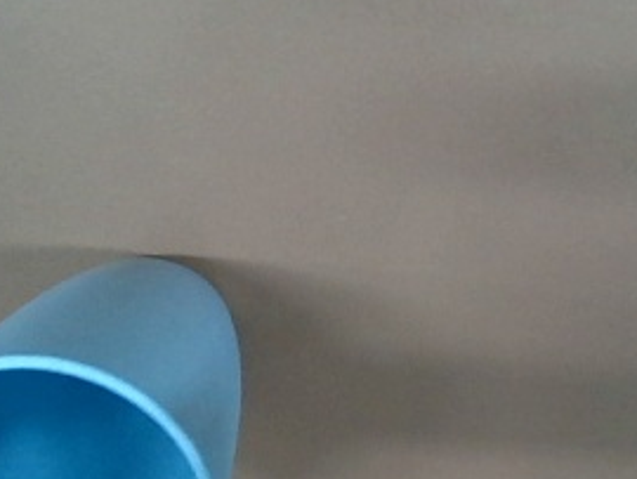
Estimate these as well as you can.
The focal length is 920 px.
camera range to the spot at [418, 369] (cm):
30.4
the spot at [449, 138] distance from viewpoint (cm):
27.9
viewer distance to the spot at [614, 213] (cm):
28.3
the cup near [79, 449] distance from viewpoint (cm):
28.4
the spot at [149, 83] depth from viewpoint (cm):
28.1
distance camera to the spot at [88, 67] (cm):
28.0
